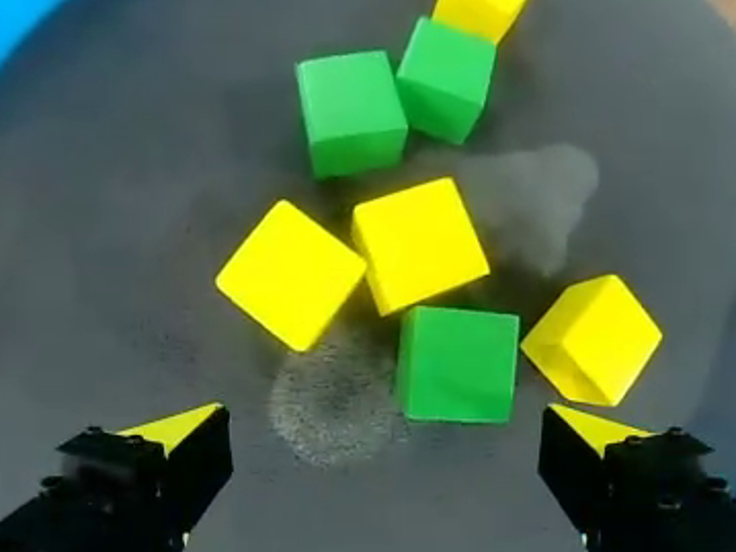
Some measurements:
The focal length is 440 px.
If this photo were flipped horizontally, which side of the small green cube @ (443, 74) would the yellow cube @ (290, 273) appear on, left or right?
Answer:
right
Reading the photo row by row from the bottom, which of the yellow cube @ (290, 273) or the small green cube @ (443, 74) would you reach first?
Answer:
the yellow cube
